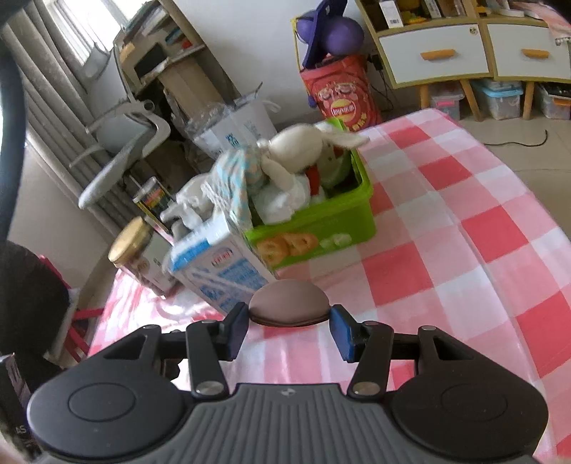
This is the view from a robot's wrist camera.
Question: Give me the range from the camera to the red snack bucket near (339,93). Give it in centimeters. Number only.
Answer: 87.0

Question: Give the depth of the basket near (321,218) relative to the camera. Give it in centimeters. Number only.
Answer: 23.6

Question: Now find how far the red snack bucket near (339,93) is from the spot at pixel (343,113). Give it in centimeters. Number only.
Answer: 8.7

Question: Q: distance between the cream rabbit plush near (300,150) and the spot at pixel (273,63)? Give it in centimeters. Number only.
Answer: 115.0

Question: Between the cream rabbit plush near (300,150) and the brown dome-shaped soft toy near (288,302), which is nearer the lens?
Answer: brown dome-shaped soft toy

Question: How much more distant from the viewpoint is the spot at pixel (130,293) than the spot at pixel (258,171)? Give it in centimeters. Number only.
Answer: 23.0

Question: In this photo, does the spot at pixel (328,273) lie less than 20 cm from the point the shot was taken from? True or false?
Answer: false

Question: please estimate depth for the spot at pixel (367,192)
Give it in centimeters. Number only.
Answer: 21.9

